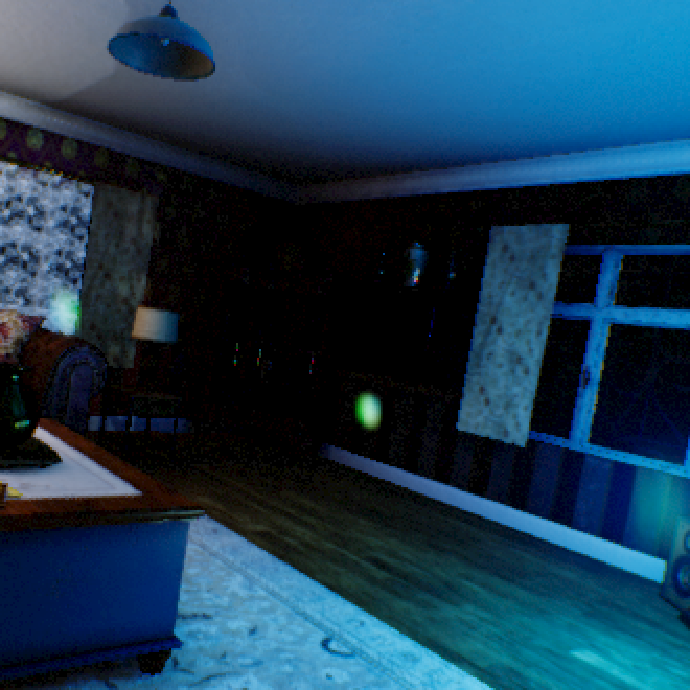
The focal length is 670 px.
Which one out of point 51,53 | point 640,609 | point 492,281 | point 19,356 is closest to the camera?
point 640,609

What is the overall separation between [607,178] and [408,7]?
2.77m

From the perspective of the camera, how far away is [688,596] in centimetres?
461

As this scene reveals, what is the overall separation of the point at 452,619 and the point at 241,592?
1.17m

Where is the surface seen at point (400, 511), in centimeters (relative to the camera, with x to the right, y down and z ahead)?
(43, 145, 591)

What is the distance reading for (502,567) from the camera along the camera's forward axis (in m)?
4.84

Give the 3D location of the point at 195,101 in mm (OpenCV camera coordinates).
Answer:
(-1301, -2062, 5619)

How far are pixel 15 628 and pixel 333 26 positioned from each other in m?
3.57

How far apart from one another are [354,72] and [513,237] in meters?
2.32

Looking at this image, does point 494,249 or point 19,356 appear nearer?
point 19,356

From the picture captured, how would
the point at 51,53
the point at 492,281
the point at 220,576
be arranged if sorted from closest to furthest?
the point at 220,576, the point at 51,53, the point at 492,281

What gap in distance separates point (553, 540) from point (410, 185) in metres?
3.74

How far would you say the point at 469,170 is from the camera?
6709 millimetres

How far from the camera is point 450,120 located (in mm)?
5465

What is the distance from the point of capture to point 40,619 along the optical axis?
207cm

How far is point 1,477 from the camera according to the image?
230 cm

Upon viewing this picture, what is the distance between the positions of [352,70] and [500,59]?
0.96 meters

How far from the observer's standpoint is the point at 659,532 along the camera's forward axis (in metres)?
5.30

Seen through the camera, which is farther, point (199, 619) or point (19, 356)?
point (19, 356)

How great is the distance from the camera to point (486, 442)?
6.37 metres

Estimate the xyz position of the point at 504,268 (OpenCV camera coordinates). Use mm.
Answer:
(1363, -669, 6319)

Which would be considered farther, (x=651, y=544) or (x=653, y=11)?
(x=651, y=544)

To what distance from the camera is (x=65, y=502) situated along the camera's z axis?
7.09 feet
